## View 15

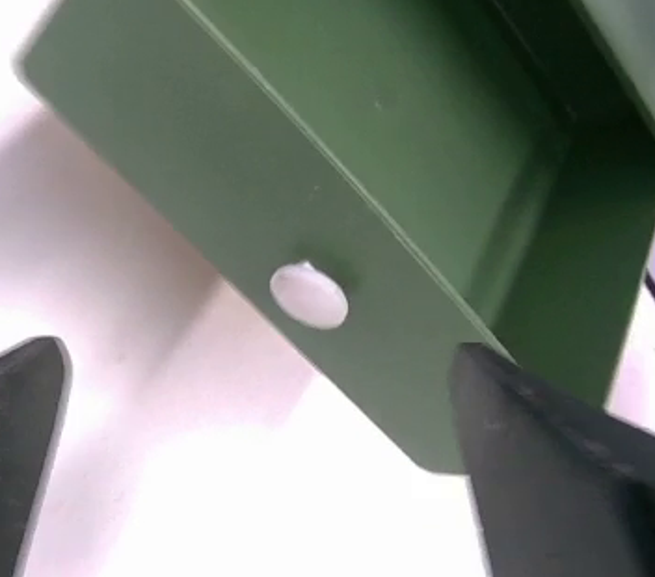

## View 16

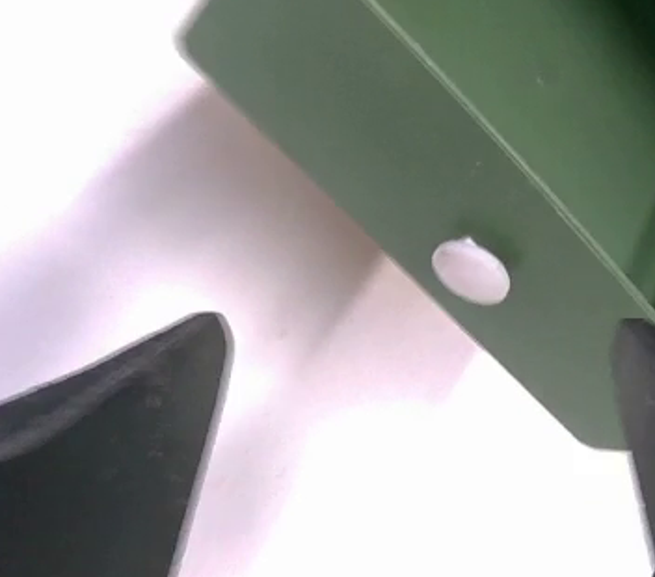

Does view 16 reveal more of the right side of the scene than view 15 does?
no
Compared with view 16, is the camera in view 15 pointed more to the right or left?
right
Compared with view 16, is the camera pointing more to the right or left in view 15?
right
